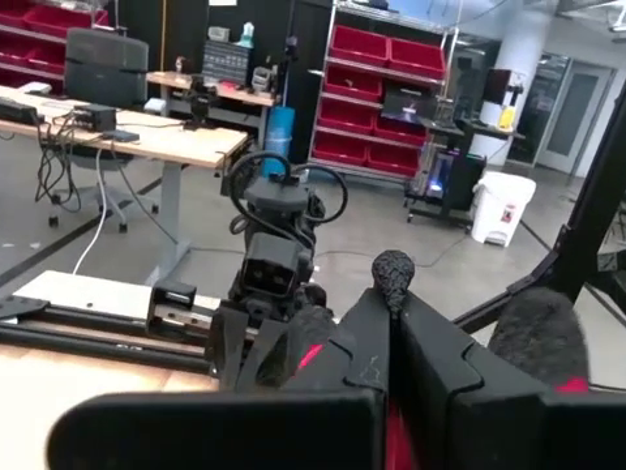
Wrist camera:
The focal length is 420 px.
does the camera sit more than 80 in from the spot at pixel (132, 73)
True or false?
True
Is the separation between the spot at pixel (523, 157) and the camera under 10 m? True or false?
True
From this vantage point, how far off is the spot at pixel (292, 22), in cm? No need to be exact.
Close to 439 cm.
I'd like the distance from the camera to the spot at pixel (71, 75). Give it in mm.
Somewhere near 2821 mm.
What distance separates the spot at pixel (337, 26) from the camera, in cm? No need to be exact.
Roughly 429 cm from the viewpoint.
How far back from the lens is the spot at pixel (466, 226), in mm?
Somewhere near 4044 mm.
